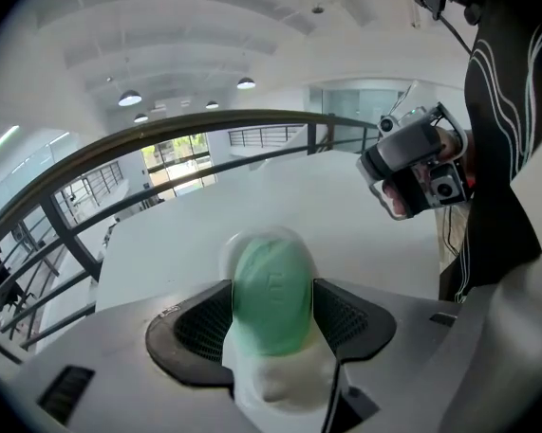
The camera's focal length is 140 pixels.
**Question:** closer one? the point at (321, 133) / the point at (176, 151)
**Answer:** the point at (321, 133)

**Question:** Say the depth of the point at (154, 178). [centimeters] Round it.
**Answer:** about 592cm

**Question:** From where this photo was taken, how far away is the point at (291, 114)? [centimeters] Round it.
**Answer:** about 76cm

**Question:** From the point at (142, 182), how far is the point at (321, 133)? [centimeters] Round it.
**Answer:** about 778cm

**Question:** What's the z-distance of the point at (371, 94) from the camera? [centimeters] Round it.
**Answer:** about 358cm

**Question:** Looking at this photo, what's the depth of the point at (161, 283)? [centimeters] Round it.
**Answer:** about 17cm

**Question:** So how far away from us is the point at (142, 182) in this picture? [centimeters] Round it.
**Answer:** about 538cm

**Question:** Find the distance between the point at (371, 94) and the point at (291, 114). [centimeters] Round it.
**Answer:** about 597cm

